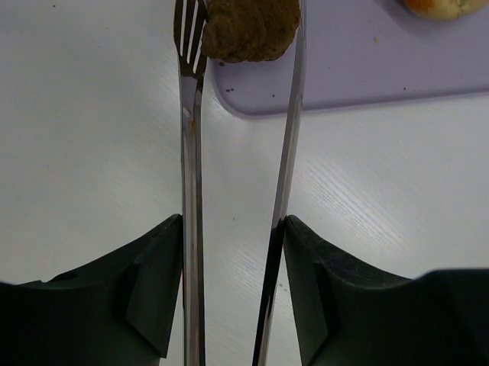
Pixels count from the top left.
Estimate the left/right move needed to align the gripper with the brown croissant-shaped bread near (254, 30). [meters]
right: 0.011

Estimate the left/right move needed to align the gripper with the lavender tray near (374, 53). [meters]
right: 0.116

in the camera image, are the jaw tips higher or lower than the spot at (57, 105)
Lower.

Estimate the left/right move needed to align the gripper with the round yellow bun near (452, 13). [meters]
right: 0.155

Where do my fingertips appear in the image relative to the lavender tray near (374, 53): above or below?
Below.

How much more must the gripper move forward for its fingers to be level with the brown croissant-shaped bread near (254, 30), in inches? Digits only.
4.4

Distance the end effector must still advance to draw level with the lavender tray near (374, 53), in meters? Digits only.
0.167

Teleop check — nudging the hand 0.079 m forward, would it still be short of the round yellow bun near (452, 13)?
Yes.

